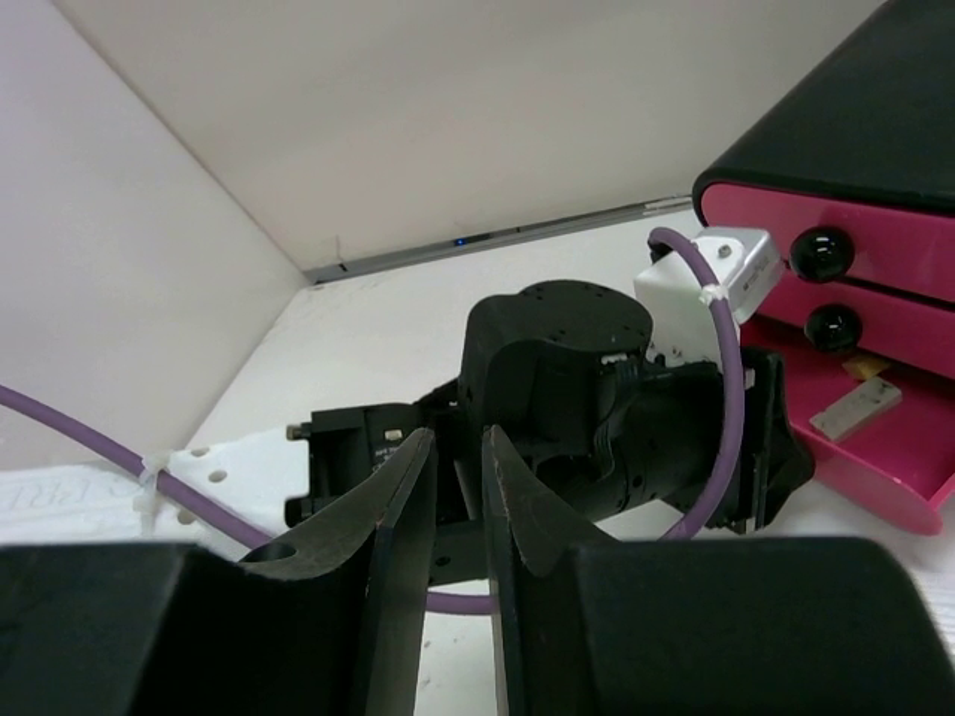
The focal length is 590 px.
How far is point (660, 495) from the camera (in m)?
0.272
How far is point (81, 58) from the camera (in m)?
0.768
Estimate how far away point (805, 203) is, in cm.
31.0
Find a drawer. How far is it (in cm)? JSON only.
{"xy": [903, 246], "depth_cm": 27.8}
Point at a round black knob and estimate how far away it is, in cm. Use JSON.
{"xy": [821, 254], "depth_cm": 30.1}
